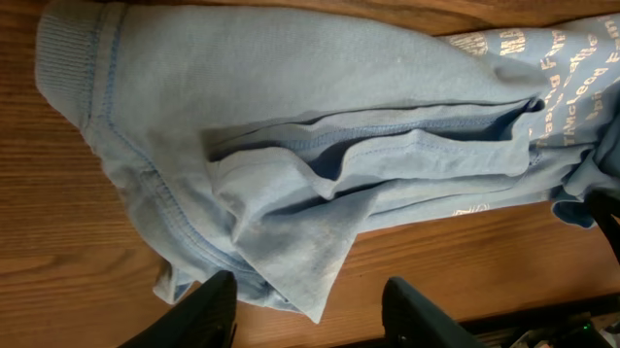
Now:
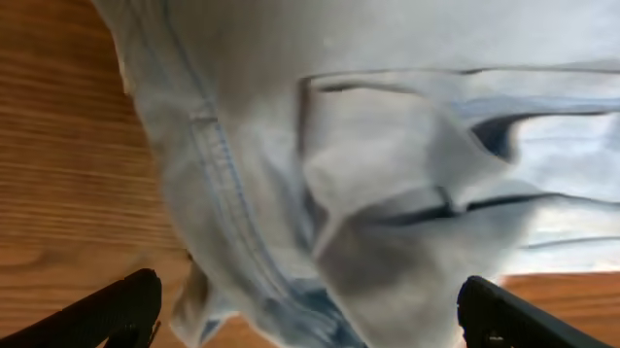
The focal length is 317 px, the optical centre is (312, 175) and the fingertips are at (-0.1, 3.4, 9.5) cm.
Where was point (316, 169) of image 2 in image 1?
[221, 195]
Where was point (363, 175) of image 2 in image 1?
[255, 191]
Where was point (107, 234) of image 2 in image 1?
[98, 239]
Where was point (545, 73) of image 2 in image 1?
[364, 112]
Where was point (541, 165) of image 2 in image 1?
[380, 164]
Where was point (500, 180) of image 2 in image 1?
[352, 177]
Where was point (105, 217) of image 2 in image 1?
[94, 228]
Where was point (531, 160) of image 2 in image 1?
[370, 163]
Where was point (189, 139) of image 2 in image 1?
[141, 184]
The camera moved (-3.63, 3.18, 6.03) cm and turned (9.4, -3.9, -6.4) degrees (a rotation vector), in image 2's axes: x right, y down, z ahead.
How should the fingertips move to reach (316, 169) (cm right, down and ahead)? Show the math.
In image 1: (221, 195)
Lens distortion: small
With the camera's turn undone = (221, 195) rotated by (-9.4, 3.9, 6.4) degrees = (238, 238)
Disparity in x = 238 - 316 = -78 px
Pixels from centre = 238 - 312 = -74 px
Depth = (focal length · move right - pixels from centre · move ahead) / disparity = (317 · (-3.63) - (-74) · 6.03) / (-78) = (-1150.71 - (-446.22)) / (-78) = -704.49 / (-78) = 9.0 cm
Right of the camera = (x - centre x) · depth / focal length = (316 - 312) · 9.0 / 317 = 0.1 cm
Down from the camera = (y - centre y) · depth / focal length = (169 - 175) · 9.0 / 317 = -0.2 cm
Offset = (right, down, depth) - fingertips = (0.1, -0.2, 9.0) - (-0.1, 3.4, 9.5) = (0.2, -3.6, -0.5) cm
Between the fingers? no
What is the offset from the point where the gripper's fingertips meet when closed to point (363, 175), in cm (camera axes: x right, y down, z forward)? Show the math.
In image 1: (255, 191)
Lens distortion: small
With the camera's turn undone = (255, 191) rotated by (-9.4, 3.9, 6.4) degrees = (272, 238)
Disparity in x = 272 - 363 = -91 px
Pixels from centre = 272 - 312 = -40 px
Depth = (focal length · move right - pixels from centre · move ahead) / disparity = (317 · (-3.63) - (-40) · 6.03) / (-91) = (-1150.71 - (-241.2)) / (-91) = -909.51 / (-91) = 10.0 cm
Right of the camera = (x - centre x) · depth / focal length = (363 - 312) · 10.0 / 317 = 1.6 cm
Down from the camera = (y - centre y) · depth / focal length = (175 - 175) · 10.0 / 317 = 0.0 cm
Offset = (right, down, depth) - fingertips = (1.6, 0.0, 10.0) - (-0.1, 3.4, 9.5) = (1.7, -3.4, 0.5) cm
Between the fingers? no
